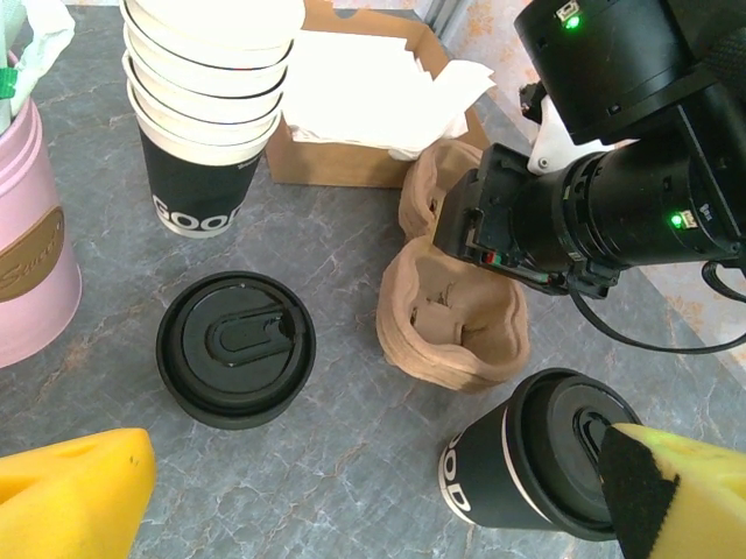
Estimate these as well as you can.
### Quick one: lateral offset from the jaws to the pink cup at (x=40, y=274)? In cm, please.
left by 16.7 cm

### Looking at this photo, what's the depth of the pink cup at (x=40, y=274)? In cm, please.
approximately 22.8 cm

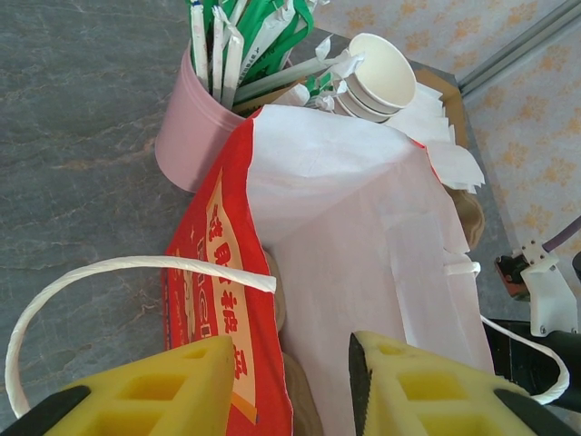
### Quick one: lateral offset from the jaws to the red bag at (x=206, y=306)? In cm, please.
left by 4.2 cm

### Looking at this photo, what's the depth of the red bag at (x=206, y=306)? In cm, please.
approximately 17.9 cm

